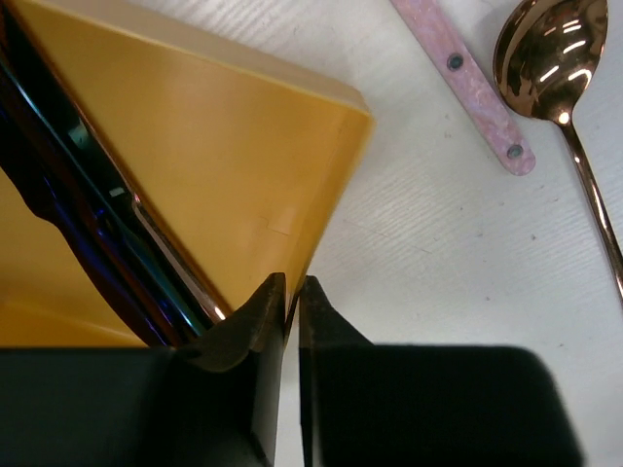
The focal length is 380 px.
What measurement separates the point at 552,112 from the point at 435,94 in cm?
4.5

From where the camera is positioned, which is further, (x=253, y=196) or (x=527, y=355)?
(x=253, y=196)

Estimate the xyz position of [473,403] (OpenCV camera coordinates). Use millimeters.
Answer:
(14, 13, 31)

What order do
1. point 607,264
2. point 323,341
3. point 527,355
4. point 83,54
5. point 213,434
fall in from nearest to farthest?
point 527,355 → point 213,434 → point 323,341 → point 83,54 → point 607,264

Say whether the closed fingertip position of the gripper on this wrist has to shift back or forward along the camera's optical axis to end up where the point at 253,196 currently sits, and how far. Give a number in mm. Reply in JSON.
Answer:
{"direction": "forward", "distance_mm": 33}

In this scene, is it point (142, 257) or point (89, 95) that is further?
point (142, 257)

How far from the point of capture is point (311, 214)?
184 mm

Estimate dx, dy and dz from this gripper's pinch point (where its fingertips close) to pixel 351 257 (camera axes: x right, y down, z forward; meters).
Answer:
(0.028, -0.008, 0.047)

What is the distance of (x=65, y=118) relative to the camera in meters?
0.170

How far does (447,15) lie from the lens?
0.470ft

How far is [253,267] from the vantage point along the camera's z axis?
0.202 m

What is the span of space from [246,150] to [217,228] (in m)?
0.044

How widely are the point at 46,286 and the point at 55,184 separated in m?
0.069

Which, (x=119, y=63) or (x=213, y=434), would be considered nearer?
(x=213, y=434)

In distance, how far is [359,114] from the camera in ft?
0.525

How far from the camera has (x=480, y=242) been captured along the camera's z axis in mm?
186

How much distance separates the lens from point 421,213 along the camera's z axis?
181mm

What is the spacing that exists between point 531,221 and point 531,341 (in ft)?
0.248

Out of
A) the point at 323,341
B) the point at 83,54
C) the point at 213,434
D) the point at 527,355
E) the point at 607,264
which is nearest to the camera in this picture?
the point at 527,355

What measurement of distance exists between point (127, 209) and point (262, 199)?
69 mm

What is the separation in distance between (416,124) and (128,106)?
0.415ft

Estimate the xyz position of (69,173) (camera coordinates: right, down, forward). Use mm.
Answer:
(-114, -32, 180)

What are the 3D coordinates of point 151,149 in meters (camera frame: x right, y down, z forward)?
(-0.072, -0.042, 0.176)

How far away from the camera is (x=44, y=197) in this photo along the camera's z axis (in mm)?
187

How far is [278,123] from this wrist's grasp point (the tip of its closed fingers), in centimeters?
7.0

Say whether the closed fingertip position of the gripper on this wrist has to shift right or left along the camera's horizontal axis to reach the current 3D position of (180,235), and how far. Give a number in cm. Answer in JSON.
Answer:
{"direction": "left", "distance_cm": 6.0}

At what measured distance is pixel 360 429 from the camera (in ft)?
0.100
